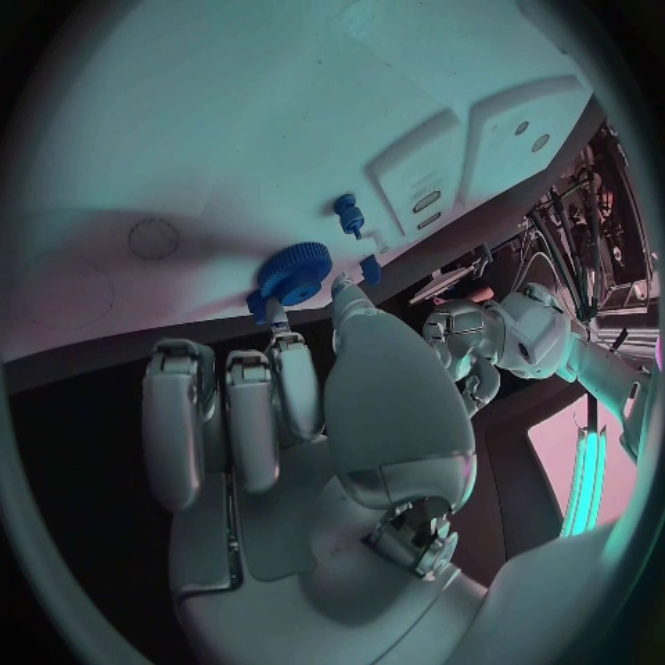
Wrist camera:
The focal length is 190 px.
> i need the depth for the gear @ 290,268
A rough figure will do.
12 centimeters
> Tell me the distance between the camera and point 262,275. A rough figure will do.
12 centimeters
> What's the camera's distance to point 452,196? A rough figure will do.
13 centimeters
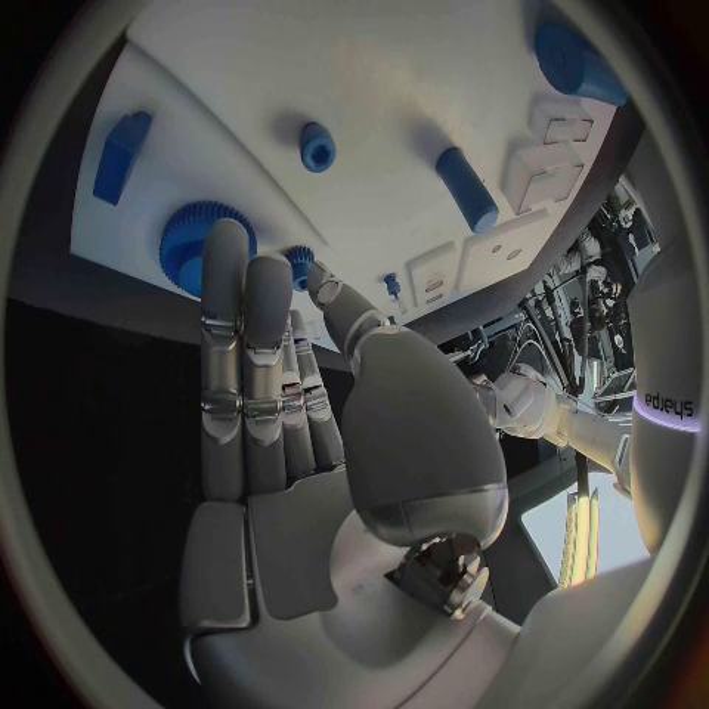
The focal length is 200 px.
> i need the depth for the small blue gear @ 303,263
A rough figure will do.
13 centimeters
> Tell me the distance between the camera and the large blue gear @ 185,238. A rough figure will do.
8 centimeters
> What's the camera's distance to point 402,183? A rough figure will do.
10 centimeters
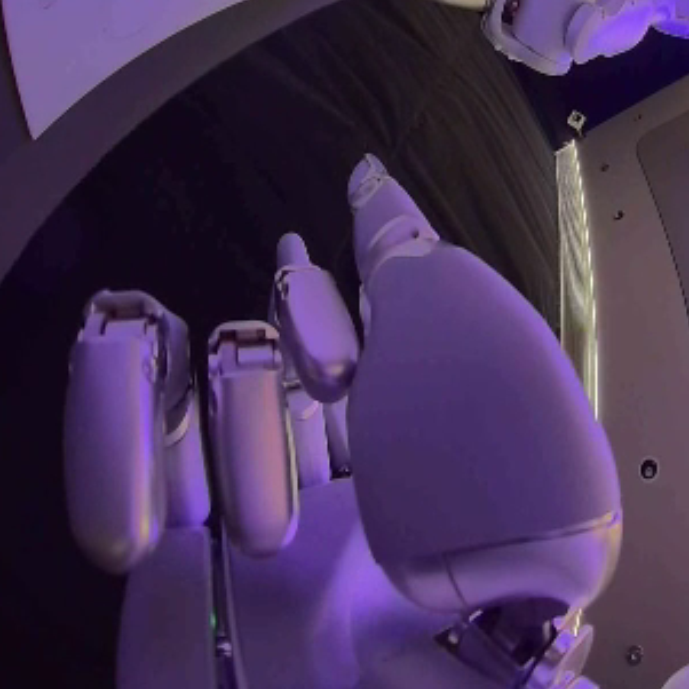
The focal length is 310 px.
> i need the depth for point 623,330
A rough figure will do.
127 centimeters
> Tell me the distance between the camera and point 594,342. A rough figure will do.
141 centimeters
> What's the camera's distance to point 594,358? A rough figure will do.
137 centimeters
